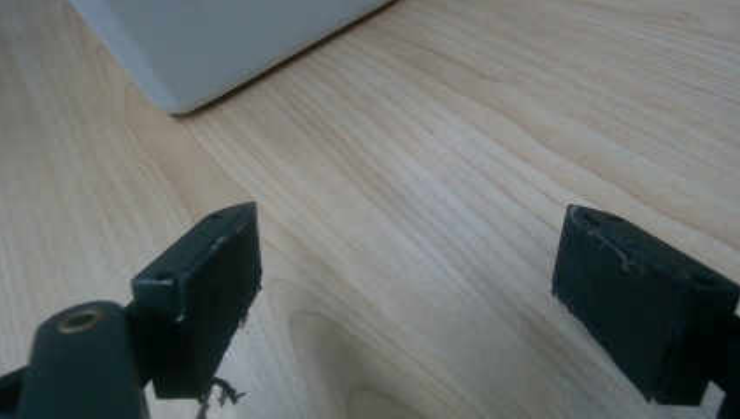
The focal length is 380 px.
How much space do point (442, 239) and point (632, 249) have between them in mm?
64

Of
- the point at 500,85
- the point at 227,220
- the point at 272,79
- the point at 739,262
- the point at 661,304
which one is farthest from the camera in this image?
the point at 272,79

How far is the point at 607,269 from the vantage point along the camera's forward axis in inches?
2.99

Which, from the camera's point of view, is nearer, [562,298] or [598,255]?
[598,255]

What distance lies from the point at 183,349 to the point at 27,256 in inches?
5.20

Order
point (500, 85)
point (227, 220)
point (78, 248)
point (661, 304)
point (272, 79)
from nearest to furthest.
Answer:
1. point (661, 304)
2. point (227, 220)
3. point (78, 248)
4. point (500, 85)
5. point (272, 79)

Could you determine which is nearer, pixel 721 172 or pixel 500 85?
pixel 721 172

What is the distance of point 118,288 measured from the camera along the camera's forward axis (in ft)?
0.441

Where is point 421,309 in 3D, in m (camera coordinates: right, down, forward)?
(0.016, 0.031, 0.117)

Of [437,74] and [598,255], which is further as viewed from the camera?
[437,74]

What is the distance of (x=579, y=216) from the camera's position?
84 mm

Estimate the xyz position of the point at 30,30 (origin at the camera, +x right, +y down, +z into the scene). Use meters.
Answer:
(-0.233, -0.123, 0.260)

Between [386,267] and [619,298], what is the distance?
0.068 metres

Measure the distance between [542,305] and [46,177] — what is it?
0.696 feet

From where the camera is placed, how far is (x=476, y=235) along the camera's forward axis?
129 mm

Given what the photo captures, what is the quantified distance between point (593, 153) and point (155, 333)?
149 mm

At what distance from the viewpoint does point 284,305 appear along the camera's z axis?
12.3 centimetres

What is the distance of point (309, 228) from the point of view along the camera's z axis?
139mm

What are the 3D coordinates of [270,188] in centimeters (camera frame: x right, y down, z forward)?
(-3.9, -0.8, 15.2)

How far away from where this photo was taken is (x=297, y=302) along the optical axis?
0.123 meters

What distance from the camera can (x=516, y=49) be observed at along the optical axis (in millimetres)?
183

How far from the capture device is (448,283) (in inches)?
4.75

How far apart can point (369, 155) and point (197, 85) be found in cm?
8.7
